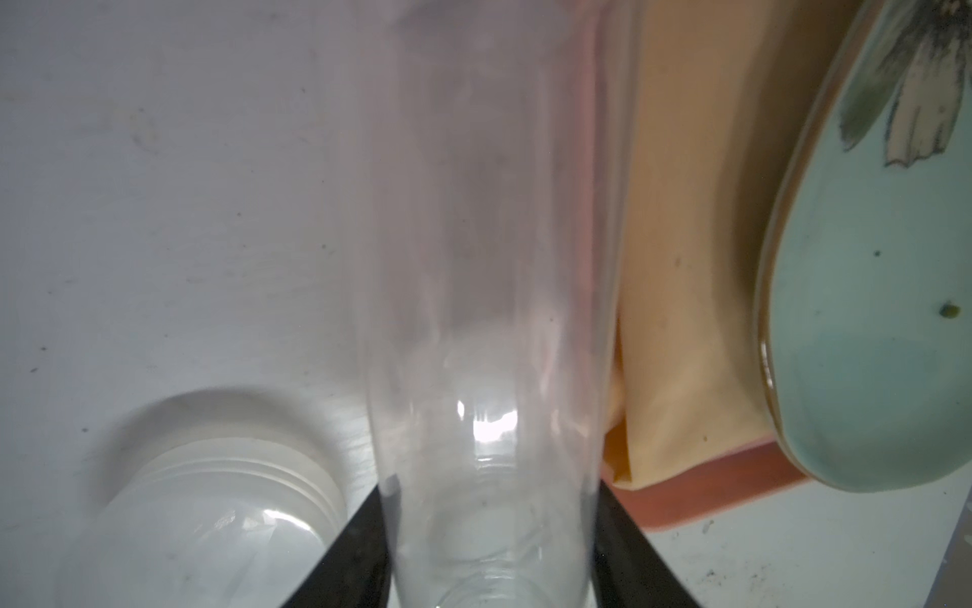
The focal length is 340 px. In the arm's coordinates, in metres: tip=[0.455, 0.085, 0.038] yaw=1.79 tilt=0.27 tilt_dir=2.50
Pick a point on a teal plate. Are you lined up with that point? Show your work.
Teal plate: at (865, 264)
Spot straight below the gripper: (474, 433)
Error right in the picture ~ 0.134 m
Error up in the picture ~ 0.055 m
Picture right, in the arm's axes = (cos(yaw), sin(yaw)) = (cos(1.79), sin(1.79)) = (-0.217, 0.976)
Picture up, in the arm's axes = (-sin(yaw), cos(yaw)) = (-0.976, -0.217)
Move = error right * picture right + error up * picture up = 0.134 * (-0.217, 0.976) + 0.055 * (-0.976, -0.217) = (-0.083, 0.119) m
Goal = tip + move = (0.455, 0.085) + (-0.083, 0.119) = (0.372, 0.204) m
Distance to move = sqrt((-0.083)**2 + 0.119**2) = 0.145 m
Lined up (within 0.02 m)? 0.145 >= 0.02, so no
